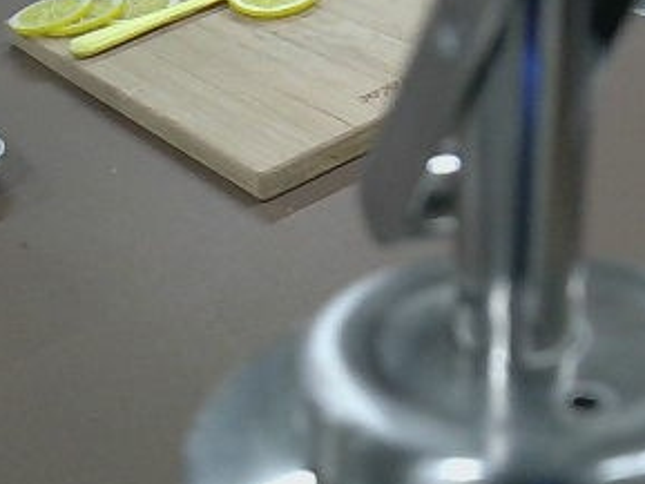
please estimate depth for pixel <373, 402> about 17.6 centimeters
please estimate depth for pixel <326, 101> about 58.5 centimeters
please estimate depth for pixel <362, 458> about 17.3 centimeters
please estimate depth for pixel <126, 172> about 58.2 centimeters
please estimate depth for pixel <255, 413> about 22.0 centimeters
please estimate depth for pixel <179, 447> about 39.0 centimeters
